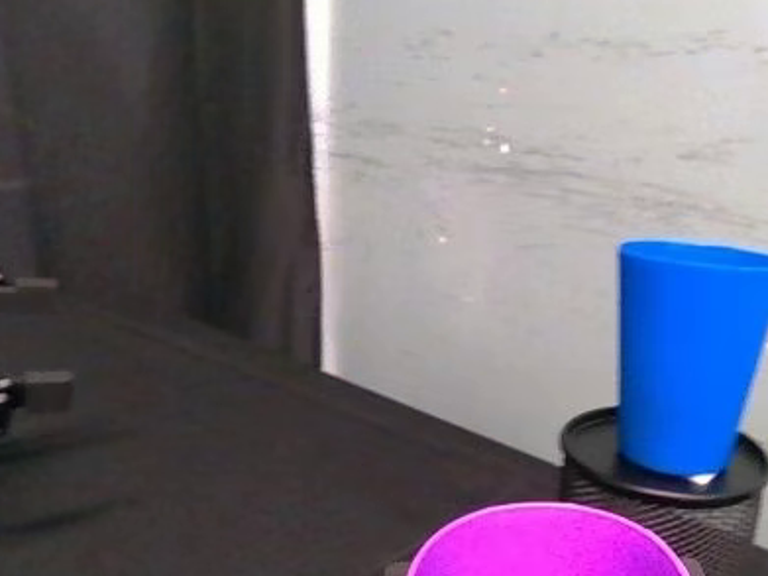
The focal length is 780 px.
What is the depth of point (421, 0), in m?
0.892
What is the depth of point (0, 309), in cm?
39.4
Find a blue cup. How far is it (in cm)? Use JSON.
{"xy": [694, 301], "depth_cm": 26.9}
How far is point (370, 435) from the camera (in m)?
0.545
